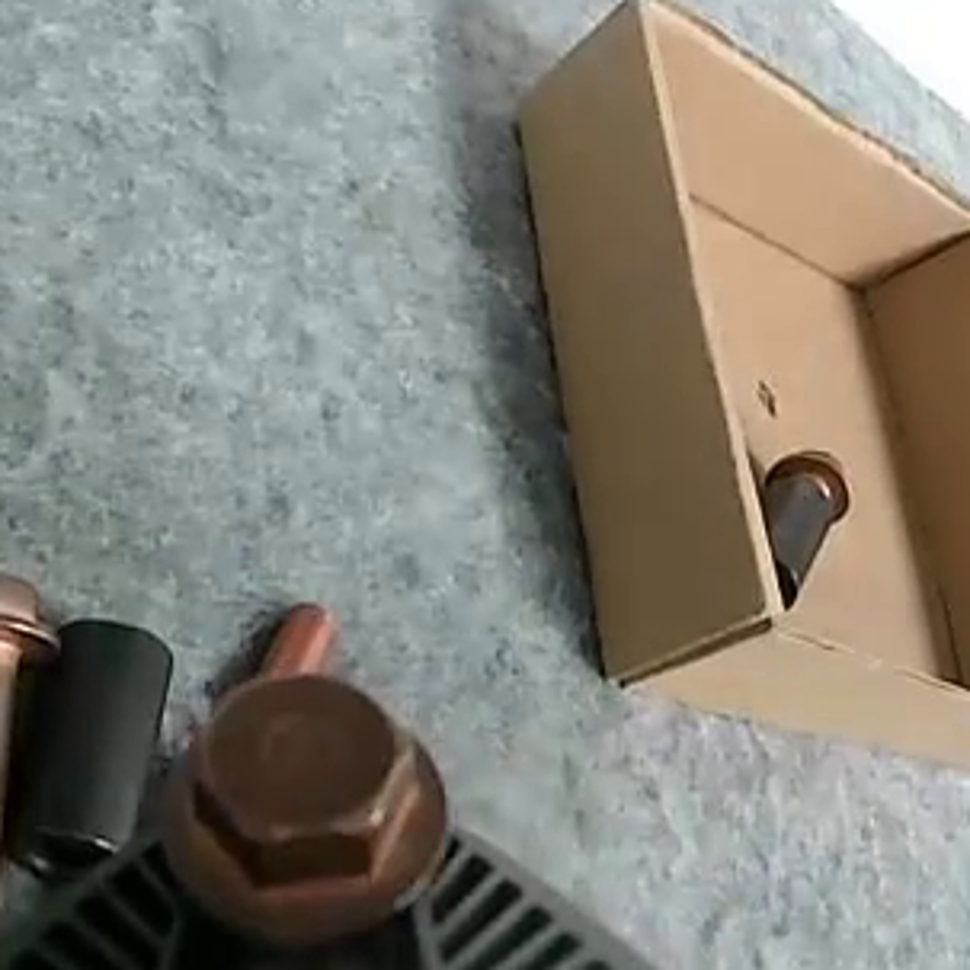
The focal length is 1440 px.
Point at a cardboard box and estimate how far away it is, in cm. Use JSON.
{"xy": [766, 289], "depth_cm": 38.1}
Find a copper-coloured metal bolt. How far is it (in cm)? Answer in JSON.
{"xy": [312, 811], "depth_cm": 10.2}
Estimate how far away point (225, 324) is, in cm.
25.2
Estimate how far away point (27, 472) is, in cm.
21.5
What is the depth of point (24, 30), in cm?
24.8
